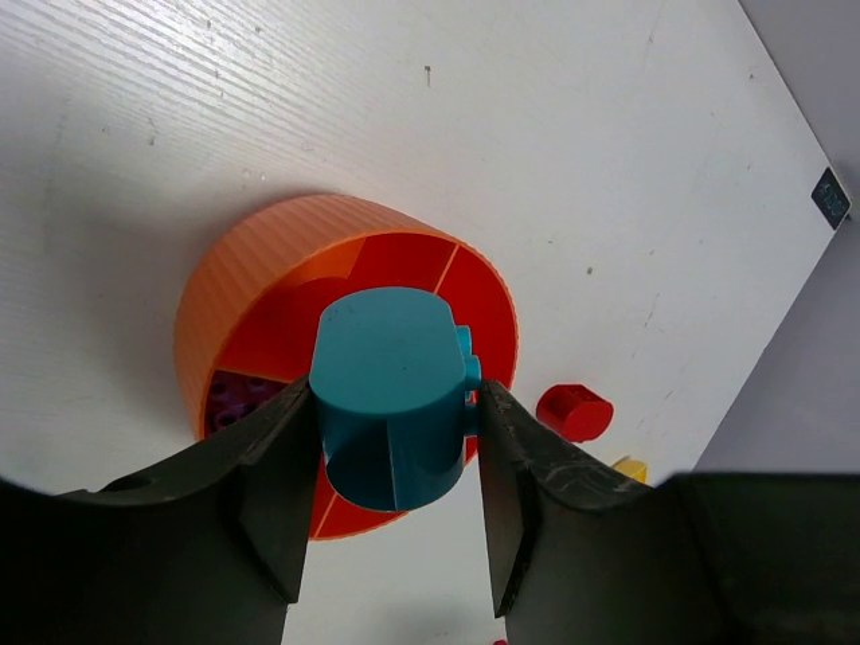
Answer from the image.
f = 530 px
The cyan rounded lego located at [393, 383] is the destination. Which way should the red-orange bowl located at [257, 262] be pushed: left or right?
A. right B. left
A. right
Does the cyan rounded lego located at [393, 383] come in wider than 2.6 inches?
A. No B. Yes
A. No
Which way does the red-orange bowl located at [257, 262] need to move relative to the camera to reach the cyan rounded lego located at [393, 383], farther or closer?
A. closer B. farther
A. closer
For the red-orange bowl located at [257, 262] to reach the cyan rounded lego located at [393, 383], which vertical direction in the image does it need to move?
A. down B. up
A. down
